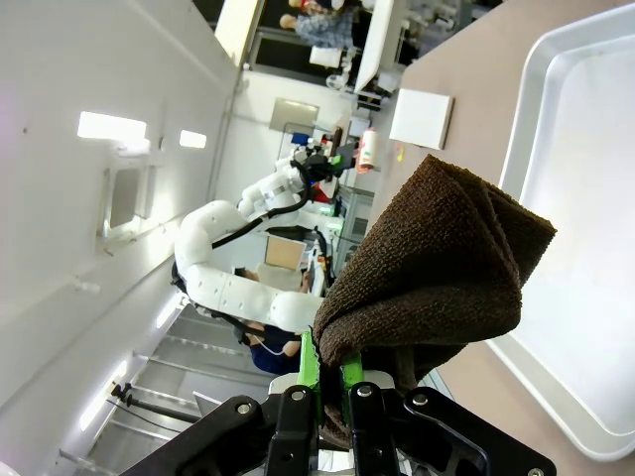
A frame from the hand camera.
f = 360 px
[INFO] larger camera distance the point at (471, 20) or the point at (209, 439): the point at (471, 20)
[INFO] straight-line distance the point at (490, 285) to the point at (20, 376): 257 cm
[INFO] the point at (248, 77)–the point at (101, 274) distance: 430 cm
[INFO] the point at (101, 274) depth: 272 cm
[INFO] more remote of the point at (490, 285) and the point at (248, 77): the point at (248, 77)
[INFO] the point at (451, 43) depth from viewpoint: 66 cm
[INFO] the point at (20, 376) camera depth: 161 cm
